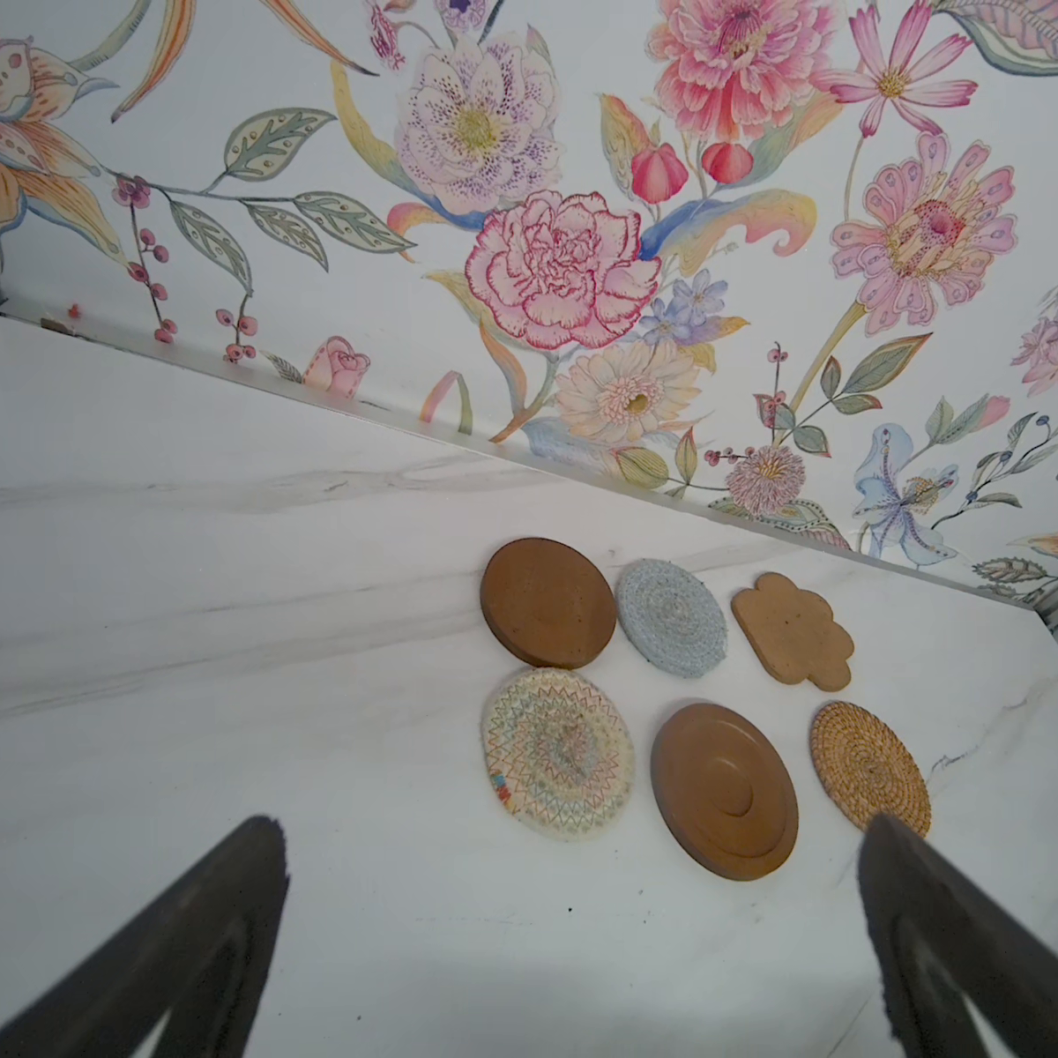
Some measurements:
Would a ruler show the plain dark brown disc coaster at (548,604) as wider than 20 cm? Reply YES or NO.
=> NO
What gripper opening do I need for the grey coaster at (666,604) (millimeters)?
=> I'd say 103 mm.
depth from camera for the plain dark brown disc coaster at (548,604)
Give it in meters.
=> Around 0.448 m.
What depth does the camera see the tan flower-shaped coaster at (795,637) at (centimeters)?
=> 53.4 cm or so.
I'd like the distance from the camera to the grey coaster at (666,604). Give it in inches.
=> I'd estimate 19.8 in.
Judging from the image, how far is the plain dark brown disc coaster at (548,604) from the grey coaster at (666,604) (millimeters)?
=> 111 mm or so.
